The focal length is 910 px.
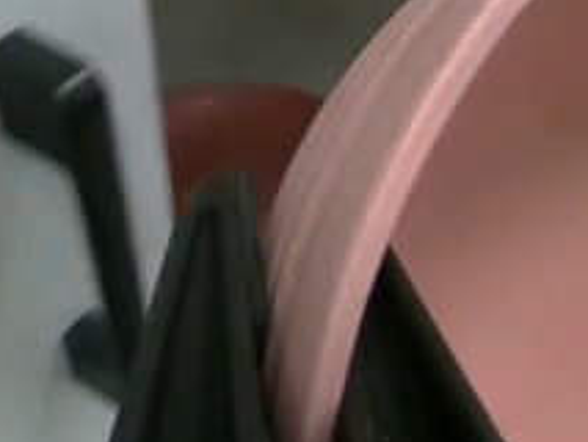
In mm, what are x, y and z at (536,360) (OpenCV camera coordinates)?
(45, 26, 172)

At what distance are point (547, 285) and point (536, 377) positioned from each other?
17 mm

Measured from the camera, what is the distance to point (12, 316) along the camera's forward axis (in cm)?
17.9

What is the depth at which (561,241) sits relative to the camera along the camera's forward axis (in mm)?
169

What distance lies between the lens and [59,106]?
153 mm

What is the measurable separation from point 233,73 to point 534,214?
50.6cm

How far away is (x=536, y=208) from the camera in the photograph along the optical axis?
0.535 ft

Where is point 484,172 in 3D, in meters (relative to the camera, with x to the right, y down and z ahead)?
(0.031, -0.008, 0.153)

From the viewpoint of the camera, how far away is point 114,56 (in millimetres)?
175

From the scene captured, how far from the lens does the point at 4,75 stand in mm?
148

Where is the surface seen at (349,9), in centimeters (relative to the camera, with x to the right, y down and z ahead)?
(3.8, -14.9, 65.4)

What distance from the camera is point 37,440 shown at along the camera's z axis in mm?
206

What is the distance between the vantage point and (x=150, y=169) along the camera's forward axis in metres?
0.205

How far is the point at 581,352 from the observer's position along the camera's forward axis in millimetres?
176

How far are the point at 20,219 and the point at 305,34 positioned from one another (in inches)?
21.28
